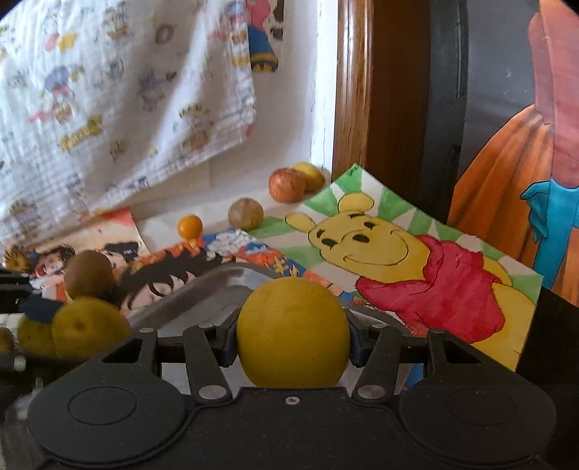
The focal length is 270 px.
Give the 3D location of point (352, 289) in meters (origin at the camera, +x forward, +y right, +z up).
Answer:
(0.258, 0.058, -0.039)

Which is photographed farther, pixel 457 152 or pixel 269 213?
pixel 457 152

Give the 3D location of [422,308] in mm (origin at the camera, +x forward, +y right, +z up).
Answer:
(236, 125, -57)

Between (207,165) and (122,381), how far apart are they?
1.379 ft

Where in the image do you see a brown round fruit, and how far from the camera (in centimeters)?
(246, 213), 35.1 centimeters

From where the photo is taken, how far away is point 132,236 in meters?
0.35

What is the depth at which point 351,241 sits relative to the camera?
348mm

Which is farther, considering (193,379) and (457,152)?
(457,152)

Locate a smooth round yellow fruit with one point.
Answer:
[293,331]

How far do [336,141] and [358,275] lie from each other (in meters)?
0.30

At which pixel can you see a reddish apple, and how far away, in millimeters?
[287, 184], 433 millimeters

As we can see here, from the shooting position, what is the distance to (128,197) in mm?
355

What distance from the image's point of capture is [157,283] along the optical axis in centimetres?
26.2

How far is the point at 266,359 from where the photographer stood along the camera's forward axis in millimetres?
94

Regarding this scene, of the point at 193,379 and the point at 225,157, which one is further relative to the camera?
the point at 225,157

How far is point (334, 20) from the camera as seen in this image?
36.5 cm

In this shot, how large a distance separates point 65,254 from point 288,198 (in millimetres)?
372

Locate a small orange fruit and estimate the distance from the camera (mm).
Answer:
(189,224), 331 mm

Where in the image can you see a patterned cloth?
(108,108)

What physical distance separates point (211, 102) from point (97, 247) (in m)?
0.27

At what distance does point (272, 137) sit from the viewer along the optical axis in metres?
0.47

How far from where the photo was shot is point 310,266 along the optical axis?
292 mm
